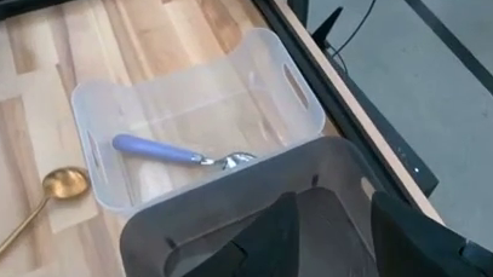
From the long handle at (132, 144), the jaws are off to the right as seen in the photo.
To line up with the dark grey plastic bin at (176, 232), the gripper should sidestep left.
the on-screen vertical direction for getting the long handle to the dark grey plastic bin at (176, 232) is down
